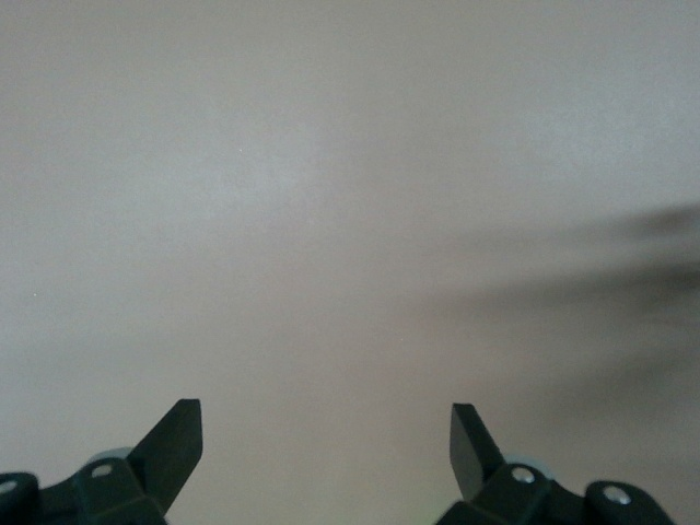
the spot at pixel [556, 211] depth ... 22.5 in
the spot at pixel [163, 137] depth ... 23.1 in
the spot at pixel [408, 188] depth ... 22.8 in
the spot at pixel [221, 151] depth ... 23.1 in
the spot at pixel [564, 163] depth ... 22.1 in
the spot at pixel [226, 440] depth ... 25.3 in
